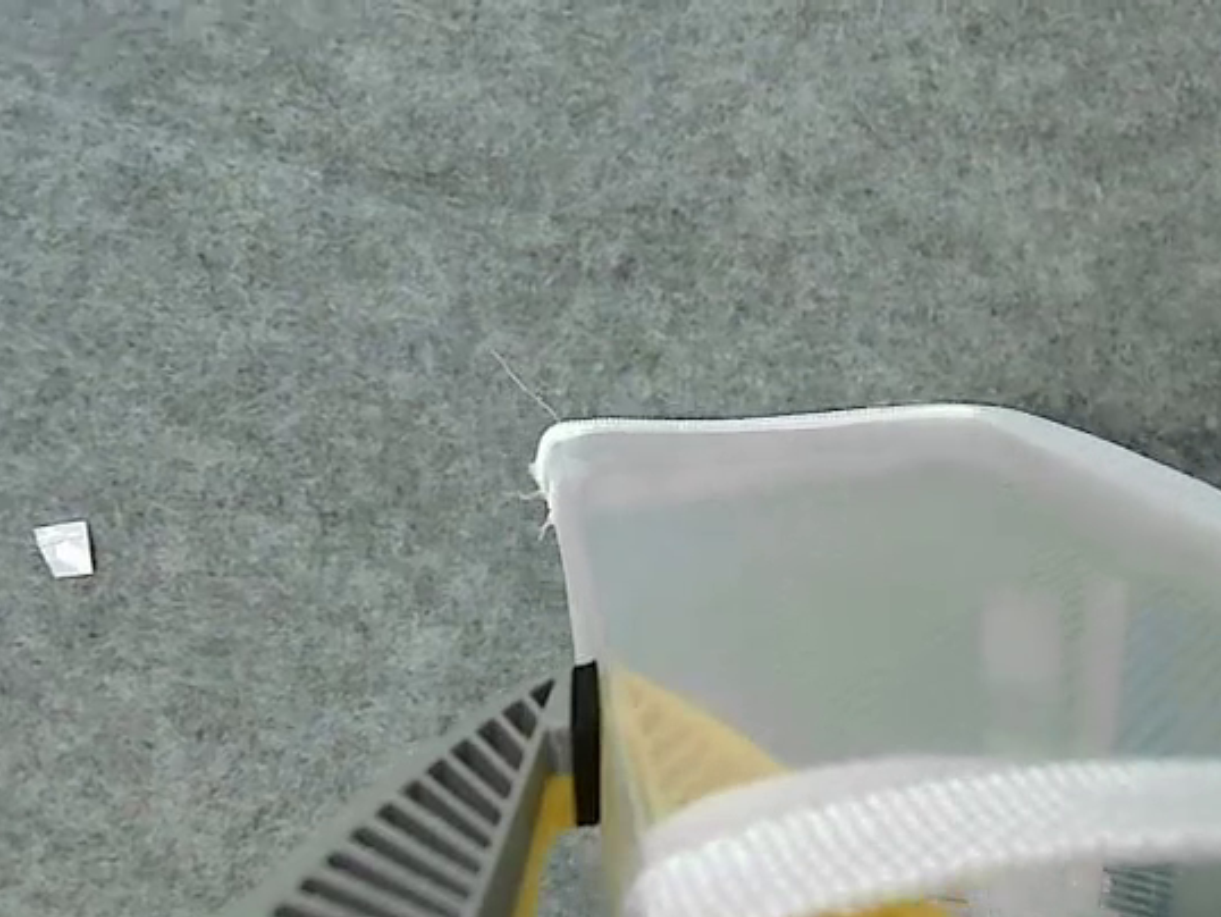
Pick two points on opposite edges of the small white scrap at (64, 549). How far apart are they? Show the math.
Real span ≈ 1.5 cm
Edge pixels: (60, 522), (70, 578)
Span in the image = sqrt((70 - 60)^2 + (578 - 522)^2) = 57 px
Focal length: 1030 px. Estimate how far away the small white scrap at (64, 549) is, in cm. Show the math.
Distance = focal length * real span / span in the image = 1030 * 1.5 / 57 = 27.1 cm
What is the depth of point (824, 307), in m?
0.27
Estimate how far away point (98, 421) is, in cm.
26.5
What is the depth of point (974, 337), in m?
0.27
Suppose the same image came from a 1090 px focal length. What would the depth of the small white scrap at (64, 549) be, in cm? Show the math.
Distance = focal length * real span / span in the image = 1090 * 1.5 / 57 = 28.7 cm
